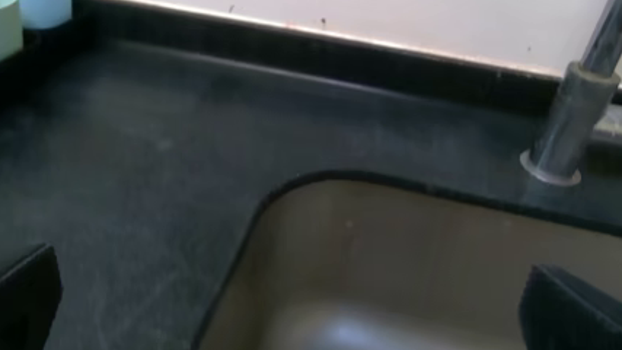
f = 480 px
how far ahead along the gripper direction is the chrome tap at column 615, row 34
About 25.7 cm
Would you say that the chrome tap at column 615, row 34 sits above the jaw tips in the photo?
Yes
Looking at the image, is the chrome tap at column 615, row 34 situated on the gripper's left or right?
Right
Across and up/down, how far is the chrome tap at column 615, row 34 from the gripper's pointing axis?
Right 22.6 cm, down 3.5 cm
